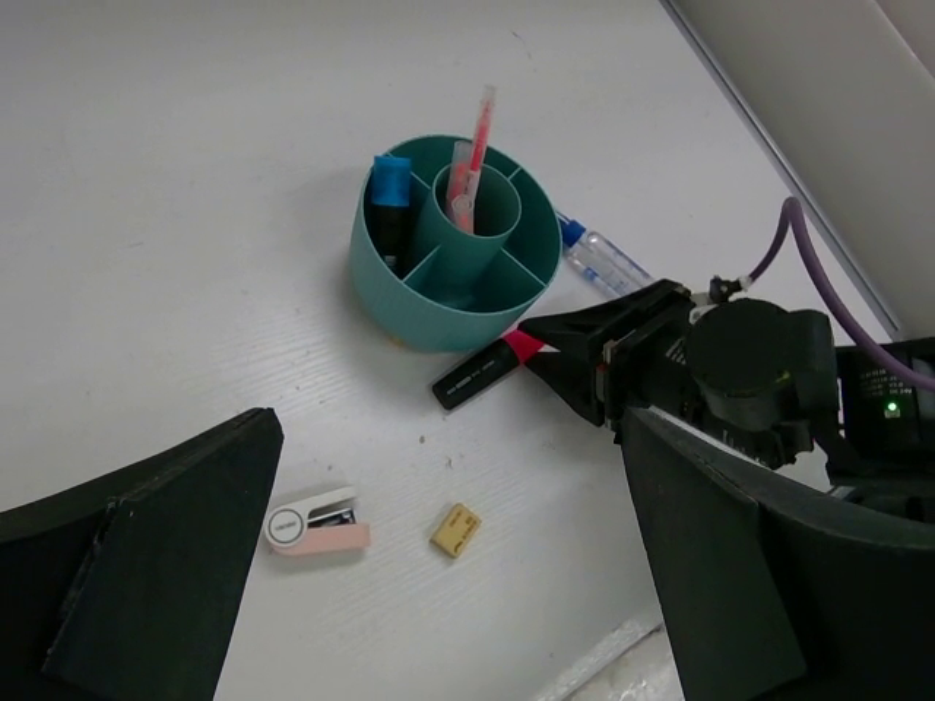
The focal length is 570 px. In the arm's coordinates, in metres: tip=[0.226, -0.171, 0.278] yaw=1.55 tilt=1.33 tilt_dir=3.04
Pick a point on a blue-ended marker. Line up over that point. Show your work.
Blue-ended marker: pixel (390, 181)
Spot straight below the gripper: (341, 538)
Error right in the image ≈ 0.003 m
Error up in the image ≈ 0.222 m
Image right, in the arm's axes = (cos(yaw), sin(yaw)) = (cos(1.55), sin(1.55)) = (0.021, 1.000)
Image up, in the arm's axes = (-sin(yaw), cos(yaw)) = (-1.000, 0.021)
Move = error right × image right + error up × image up = 0.003 × (0.021, 1.000) + 0.222 × (-1.000, 0.021) = (-0.222, 0.008) m
New position = tip + move = (0.226, -0.171) + (-0.222, 0.008) = (0.004, -0.163) m
Length of the move = √((-0.222)² + 0.008²) = 0.222 m
Lined up before moving (within 0.02 m)? 0.222 ≥ 0.02, so no
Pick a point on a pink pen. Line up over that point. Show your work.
Pink pen: pixel (475, 146)
Spot straight below the gripper: (341, 538)
Error right in the image ≈ 0.051 m
Error up in the image ≈ 0.232 m
Image right, in the arm's axes = (cos(yaw), sin(yaw)) = (cos(1.55), sin(1.55)) = (0.021, 1.000)
Image up, in the arm's axes = (-sin(yaw), cos(yaw)) = (-1.000, 0.021)
Move = error right × image right + error up × image up = 0.051 × (0.021, 1.000) + 0.232 × (-1.000, 0.021) = (-0.231, 0.056) m
New position = tip + move = (0.226, -0.171) + (-0.231, 0.056) = (-0.005, -0.115) m
Length of the move = √((-0.231)² + 0.056²) = 0.238 m
Lined up before moving (within 0.02 m)? 0.238 ≥ 0.02, so no
